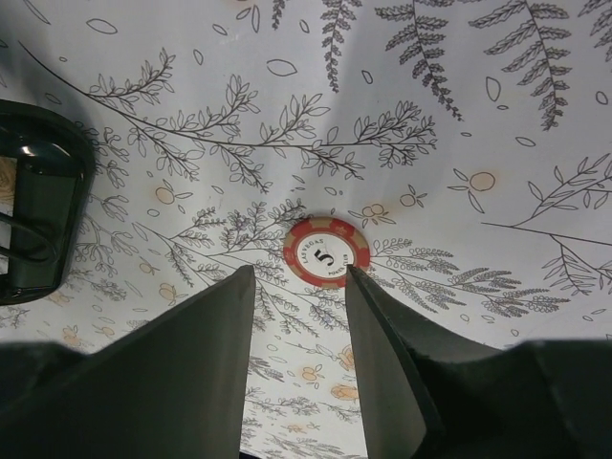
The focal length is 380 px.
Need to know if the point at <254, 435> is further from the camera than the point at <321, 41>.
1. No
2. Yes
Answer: 2. Yes
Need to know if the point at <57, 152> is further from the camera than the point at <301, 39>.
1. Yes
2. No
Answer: 1. Yes
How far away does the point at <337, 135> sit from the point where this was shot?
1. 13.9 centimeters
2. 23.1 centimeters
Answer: 1. 13.9 centimeters
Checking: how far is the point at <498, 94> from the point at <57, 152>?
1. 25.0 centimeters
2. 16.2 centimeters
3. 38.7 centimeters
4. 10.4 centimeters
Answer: 2. 16.2 centimeters
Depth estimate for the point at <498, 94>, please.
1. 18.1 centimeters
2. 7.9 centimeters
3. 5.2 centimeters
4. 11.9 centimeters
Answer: 4. 11.9 centimeters
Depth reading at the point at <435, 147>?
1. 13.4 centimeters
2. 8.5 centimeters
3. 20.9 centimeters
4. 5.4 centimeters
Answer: 1. 13.4 centimeters
